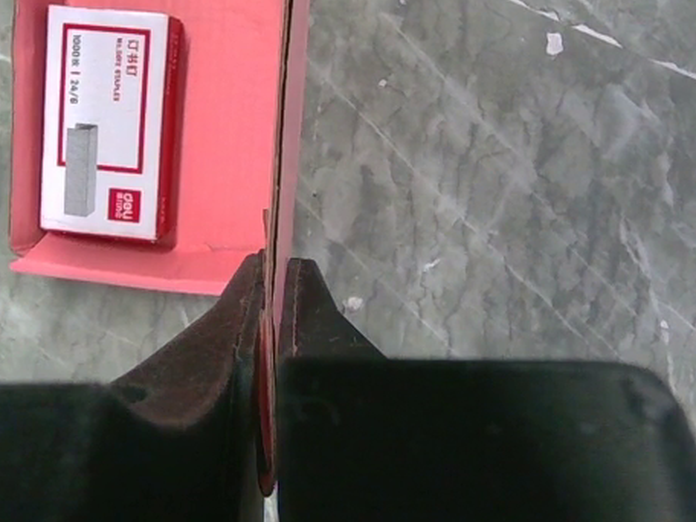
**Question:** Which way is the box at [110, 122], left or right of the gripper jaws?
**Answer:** Left, judging by the image.

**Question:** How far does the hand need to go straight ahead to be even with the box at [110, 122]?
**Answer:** 6.2 centimeters.

